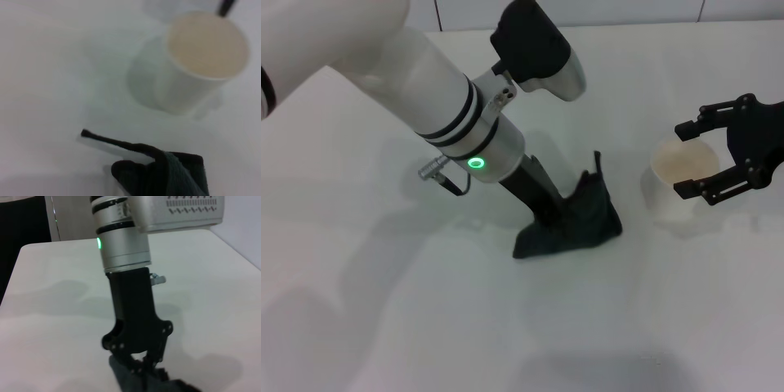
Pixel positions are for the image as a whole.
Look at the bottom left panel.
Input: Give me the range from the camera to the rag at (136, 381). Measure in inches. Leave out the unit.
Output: 10.5
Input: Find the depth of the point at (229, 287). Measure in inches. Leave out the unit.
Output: 21.8
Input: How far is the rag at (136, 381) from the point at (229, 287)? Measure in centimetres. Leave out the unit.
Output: 37.2
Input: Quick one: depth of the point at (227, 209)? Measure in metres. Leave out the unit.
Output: 0.709
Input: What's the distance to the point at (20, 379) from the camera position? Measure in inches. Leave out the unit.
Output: 14.4
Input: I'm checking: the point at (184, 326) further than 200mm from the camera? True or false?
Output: true
